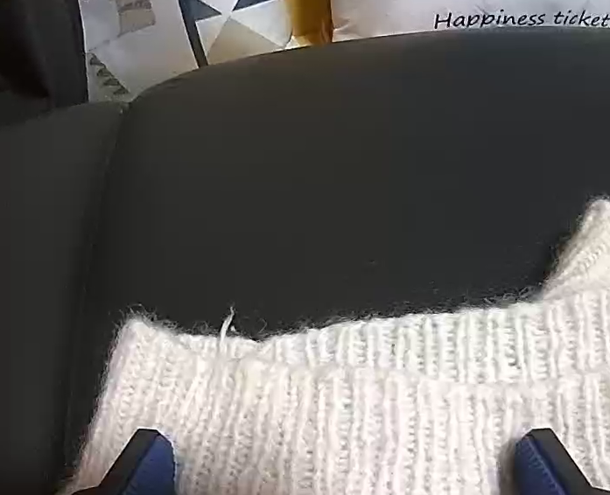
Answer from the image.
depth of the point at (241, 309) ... 16cm
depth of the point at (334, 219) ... 19cm
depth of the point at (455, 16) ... 63cm
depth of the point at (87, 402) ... 15cm
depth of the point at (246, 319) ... 16cm
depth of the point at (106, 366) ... 16cm
